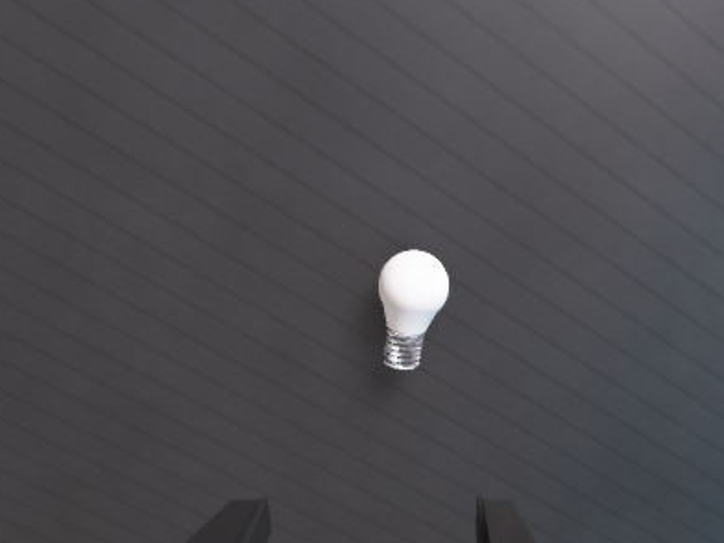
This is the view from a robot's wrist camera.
- fingertip-to-bulb at x=410, y=303 distance: 0.136 m
